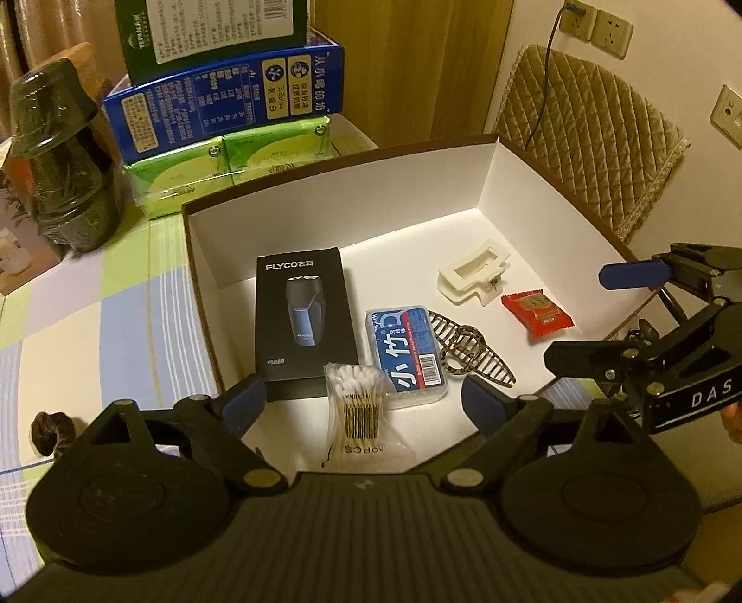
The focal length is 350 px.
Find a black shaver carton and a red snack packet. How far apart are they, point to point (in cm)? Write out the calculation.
Black shaver carton: pixel (304, 320), depth ≈ 27.4 cm
Red snack packet: pixel (538, 313), depth ≈ 30.4 cm
Gap in the image plane ≈ 21.6 cm
Depth gap = 30.4 − 27.4 = 3.0 cm
Straight-line distance = √(gap in the image plane² + depth gap²) = √(21.6² + 3.0²) = 21.8 cm
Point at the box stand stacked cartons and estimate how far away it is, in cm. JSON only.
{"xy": [223, 102], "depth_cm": 32.2}
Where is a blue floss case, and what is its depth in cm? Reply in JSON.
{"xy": [408, 357], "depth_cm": 27.6}
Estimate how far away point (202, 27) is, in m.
0.245
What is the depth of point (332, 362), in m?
0.255
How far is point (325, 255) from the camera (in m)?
0.316
